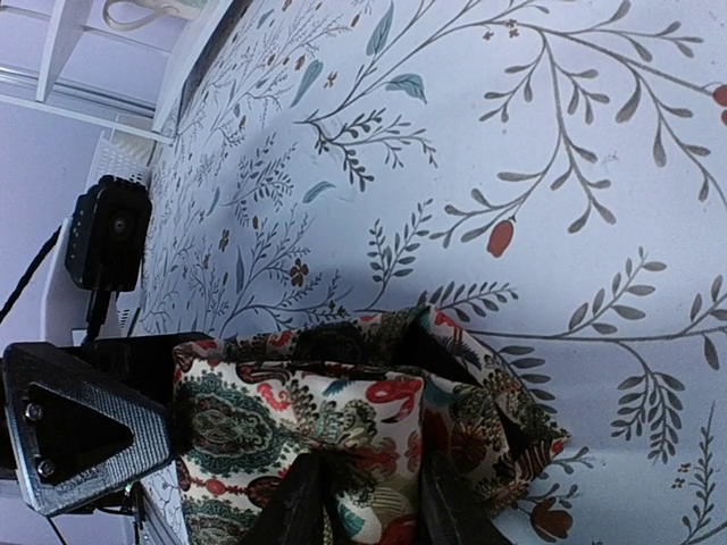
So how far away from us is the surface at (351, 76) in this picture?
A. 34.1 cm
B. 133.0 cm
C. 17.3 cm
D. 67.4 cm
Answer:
C.
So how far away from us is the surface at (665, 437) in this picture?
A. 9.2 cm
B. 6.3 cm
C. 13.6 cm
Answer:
B.
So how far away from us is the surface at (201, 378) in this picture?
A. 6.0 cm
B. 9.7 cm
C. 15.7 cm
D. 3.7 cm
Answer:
B.
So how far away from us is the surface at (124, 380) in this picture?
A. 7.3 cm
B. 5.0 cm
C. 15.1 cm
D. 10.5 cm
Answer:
C.
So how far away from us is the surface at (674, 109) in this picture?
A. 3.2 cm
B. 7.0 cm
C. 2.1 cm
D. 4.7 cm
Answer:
B.
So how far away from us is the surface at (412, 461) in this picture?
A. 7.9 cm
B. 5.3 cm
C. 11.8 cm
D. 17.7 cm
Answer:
A.
